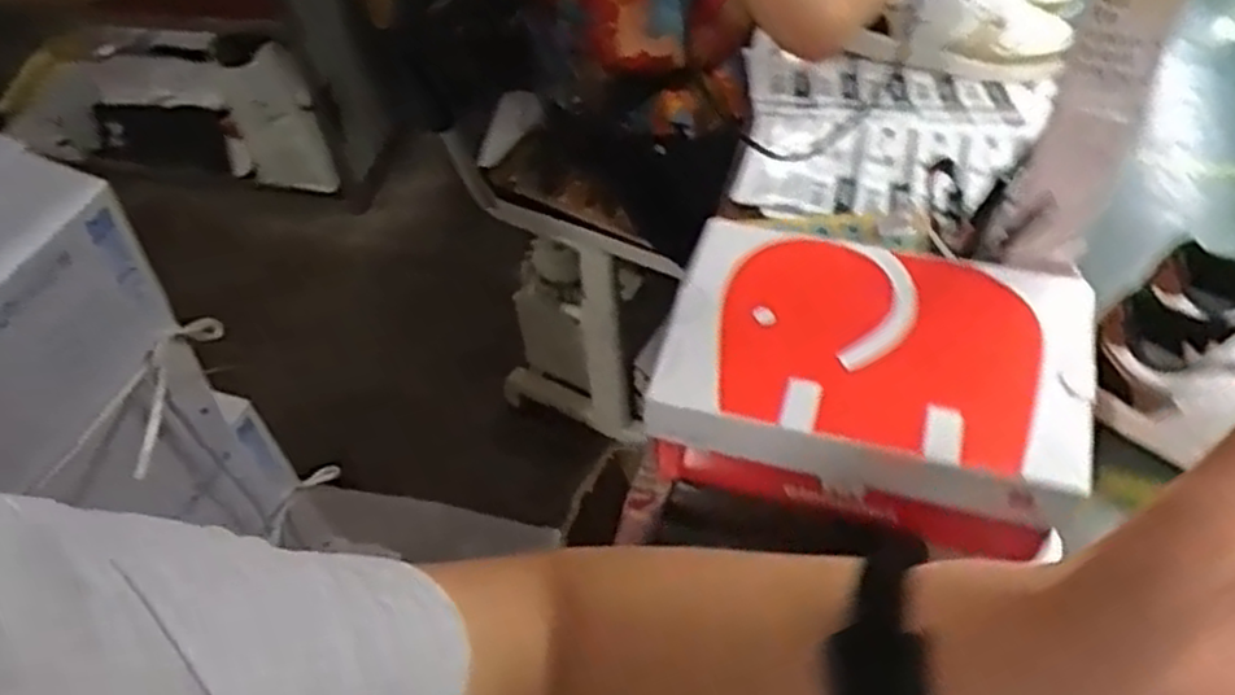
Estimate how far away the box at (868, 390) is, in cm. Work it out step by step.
Edges: (654, 361), (1093, 433)
Actual span: about 28.4 cm
Span in pixels = sqrt((1093 - 654)^2 + (433 - 361)^2) = 445 px
Focal length: about 970 px
Distance = focal length * actual span / span in pixels = 970 * 28.4 / 445 = 61.9 cm
